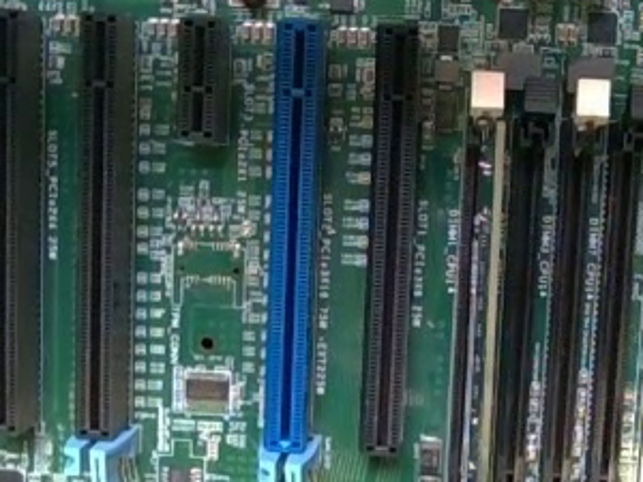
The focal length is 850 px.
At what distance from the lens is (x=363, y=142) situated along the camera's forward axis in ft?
0.599

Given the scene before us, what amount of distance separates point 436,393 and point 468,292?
0.024m

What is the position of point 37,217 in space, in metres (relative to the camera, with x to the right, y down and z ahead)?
(-0.062, -0.005, 0.191)

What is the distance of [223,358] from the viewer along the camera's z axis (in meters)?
0.190

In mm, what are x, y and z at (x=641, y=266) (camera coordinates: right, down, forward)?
(70, 6, 177)

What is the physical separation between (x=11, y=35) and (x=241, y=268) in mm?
67

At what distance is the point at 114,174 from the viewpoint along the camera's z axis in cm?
18.6

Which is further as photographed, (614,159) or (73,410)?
(73,410)

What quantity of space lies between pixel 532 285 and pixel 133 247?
8.8 centimetres

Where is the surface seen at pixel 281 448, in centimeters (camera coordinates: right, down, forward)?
(-0.8, 4.4, 18.0)

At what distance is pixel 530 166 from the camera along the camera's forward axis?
0.176 meters

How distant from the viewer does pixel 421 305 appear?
0.184 m

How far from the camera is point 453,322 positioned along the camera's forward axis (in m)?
0.183

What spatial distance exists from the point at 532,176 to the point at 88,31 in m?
0.097

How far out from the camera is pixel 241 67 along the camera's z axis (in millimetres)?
184

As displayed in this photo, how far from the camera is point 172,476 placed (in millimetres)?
193

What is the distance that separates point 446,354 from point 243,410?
4.7 cm

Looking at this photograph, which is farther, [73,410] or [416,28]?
[73,410]

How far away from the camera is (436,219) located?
182 millimetres

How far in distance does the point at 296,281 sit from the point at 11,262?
61 millimetres
